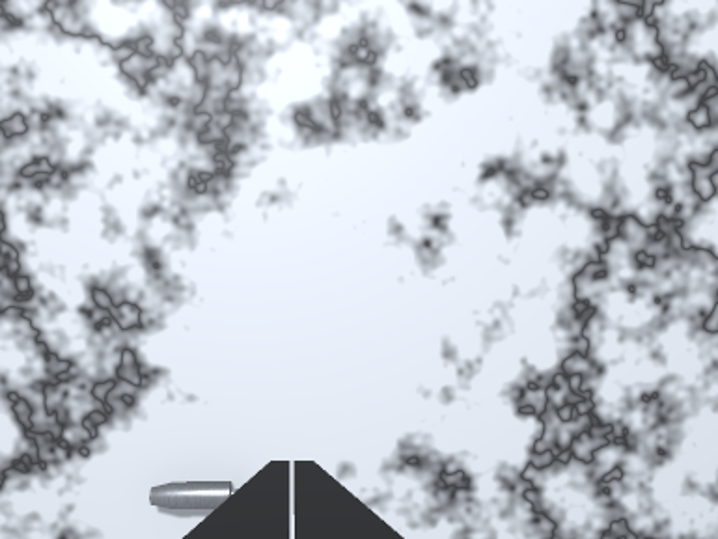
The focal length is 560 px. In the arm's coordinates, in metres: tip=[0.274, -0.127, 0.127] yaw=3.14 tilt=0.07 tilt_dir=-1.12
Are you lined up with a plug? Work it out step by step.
Plug: pixel (191, 495)
Going straight down, the gripper lands at: (297, 422)
Error right in the picture ≈ -0.035 m
Error up in the picture ≈ -0.022 m
Picture right, in the arm's axes = (cos(yaw), sin(yaw)) = (cos(3.14), sin(3.14)) = (-1.000, 0.002)
Picture up, in the arm's axes = (-sin(yaw), cos(yaw)) = (-0.002, -1.000)
Move = error right * picture right + error up * picture up = -0.035 * (-1.000, 0.002) + (-0.022) * (-0.002, -1.000) = (0.035, 0.022) m
New position = tip + move = (0.274, -0.127) + (0.035, 0.022) = (0.309, -0.105) m
Distance to move = sqrt(0.035^2 + 0.022^2) = 0.041 m
Lined up (within 0.02 m)? 0.041 >= 0.02, so no
